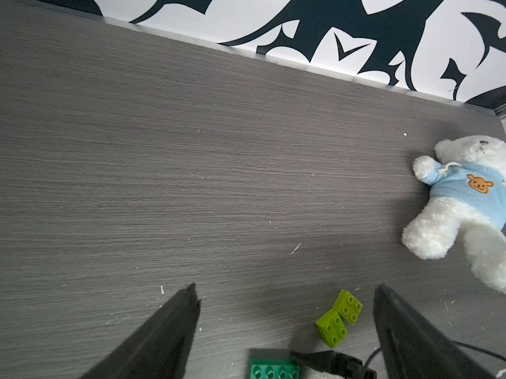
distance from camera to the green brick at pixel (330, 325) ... 299 millimetres
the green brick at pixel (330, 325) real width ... 35 millimetres
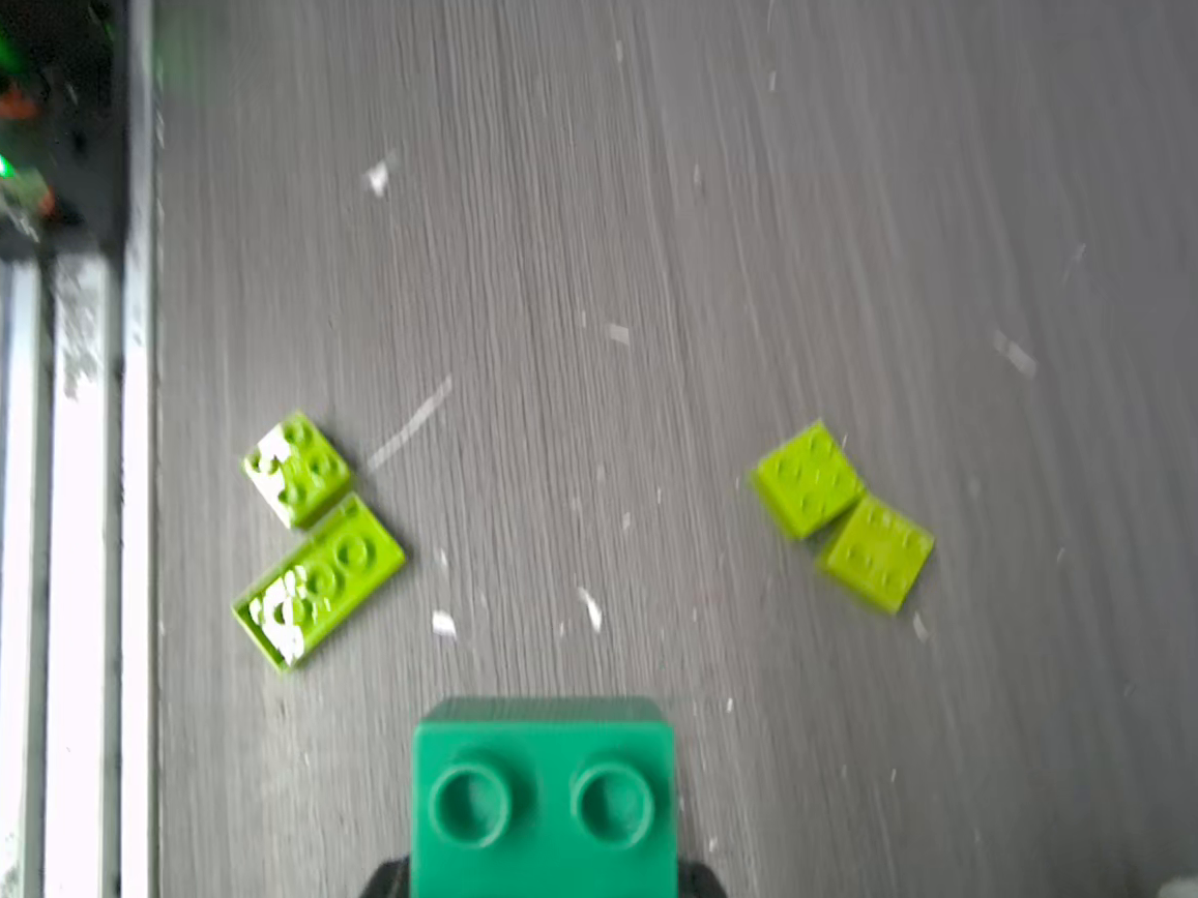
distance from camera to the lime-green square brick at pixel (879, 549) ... 272 millimetres
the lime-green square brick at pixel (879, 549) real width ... 34 millimetres
